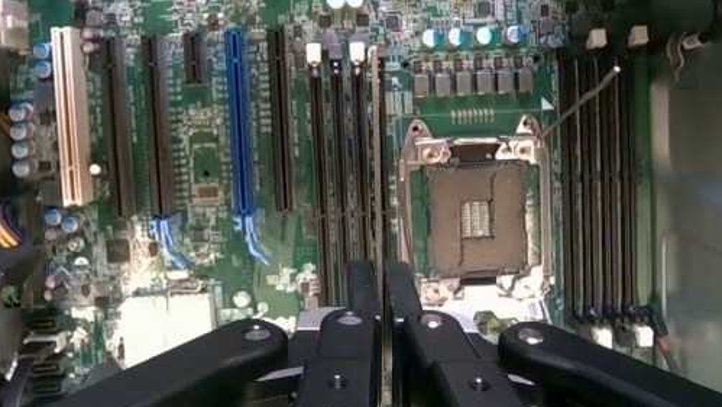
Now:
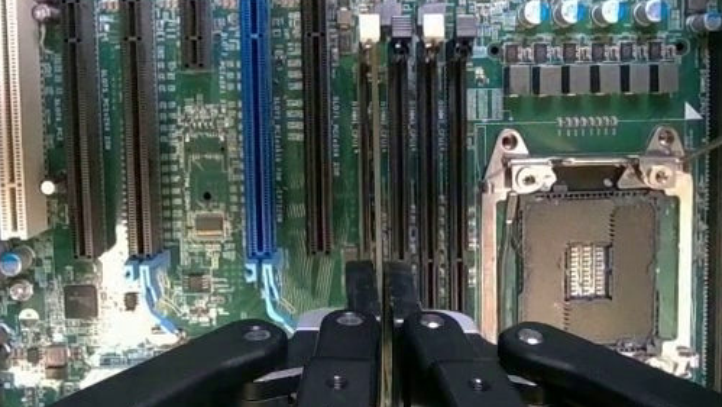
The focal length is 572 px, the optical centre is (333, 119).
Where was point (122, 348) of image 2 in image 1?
[148, 283]
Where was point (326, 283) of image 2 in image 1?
[291, 232]
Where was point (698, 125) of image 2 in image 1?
[551, 113]
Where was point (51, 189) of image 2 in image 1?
[97, 170]
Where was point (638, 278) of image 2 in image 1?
[512, 223]
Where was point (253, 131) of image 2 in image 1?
[237, 126]
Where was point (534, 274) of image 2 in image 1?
[438, 222]
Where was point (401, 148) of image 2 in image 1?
[340, 135]
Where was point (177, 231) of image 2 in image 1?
[185, 198]
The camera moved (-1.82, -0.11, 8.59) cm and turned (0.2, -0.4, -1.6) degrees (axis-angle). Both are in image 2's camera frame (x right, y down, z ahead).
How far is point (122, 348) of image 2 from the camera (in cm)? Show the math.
Match in image 1: (148, 283)
Lens distortion: small
Without the rotation = (148, 283) rotated by (-0.2, 0.4, 1.6) degrees = (148, 280)
Disparity in y = 280 - 348 = -68 px
Pixels from centre = 280 - 119 = 161 px
Depth = (focal length × move down - pixels from centre × move ahead) / disparity = (572 × (-0.11) - 161 × 8.59) / (-68) = (-62.92 - 1382.99) / (-68) = -1445.91 / (-68) = 21.3 cm
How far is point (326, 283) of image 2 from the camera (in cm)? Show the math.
Match in image 1: (291, 232)
Lens distortion: small
Without the rotation = (291, 232) rotated by (-0.2, 0.4, 1.6) degrees = (292, 233)
Disparity in y = 233 - 283 = -50 px
Pixels from centre = 233 - 119 = 114 px
Depth = (focal length × move down - pixels from centre × move ahead) / disparity = (572 × (-0.11) - 114 × 8.59) / (-50) = (-62.92 - 979.26) / (-50) = -1042.18 / (-50) = 20.8 cm
